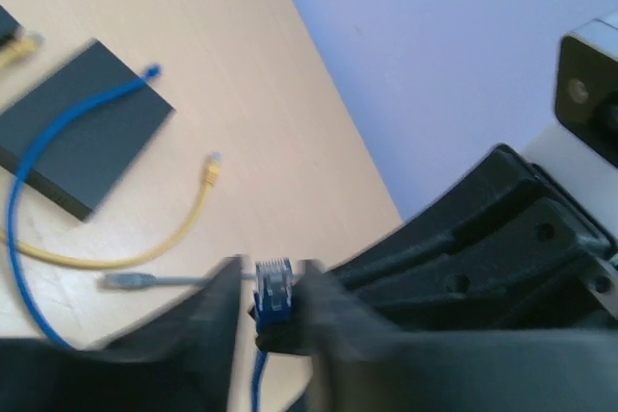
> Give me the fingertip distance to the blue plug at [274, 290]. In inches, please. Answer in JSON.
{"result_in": 0.4}
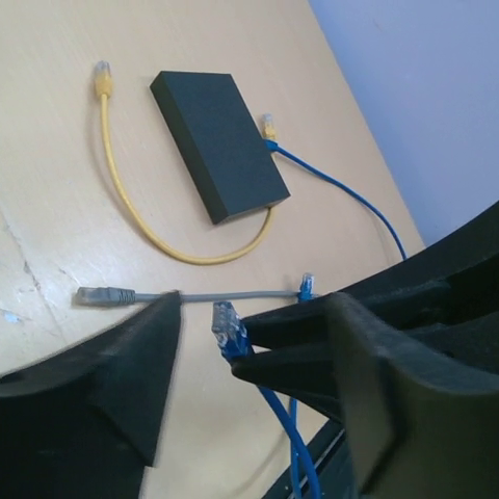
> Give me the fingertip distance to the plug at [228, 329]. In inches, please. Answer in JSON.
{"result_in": 0.6}
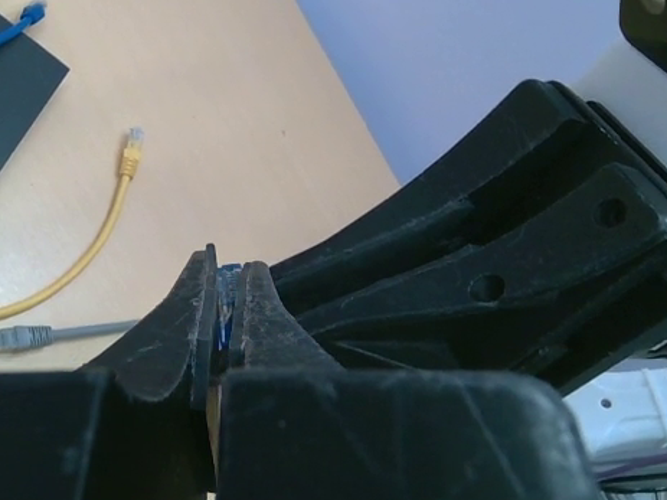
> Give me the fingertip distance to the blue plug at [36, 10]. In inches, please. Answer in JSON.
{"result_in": 13.6}
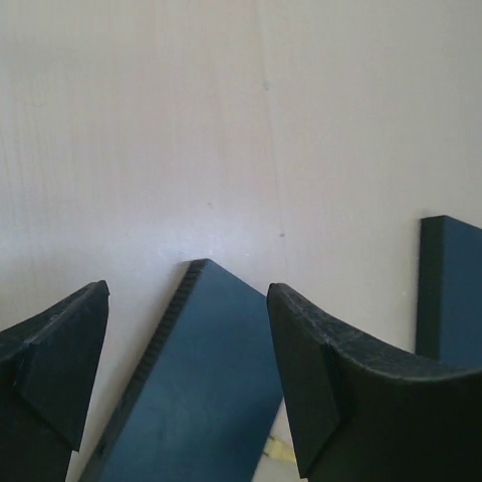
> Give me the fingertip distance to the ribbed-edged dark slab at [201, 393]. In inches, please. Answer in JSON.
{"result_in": 4.6}
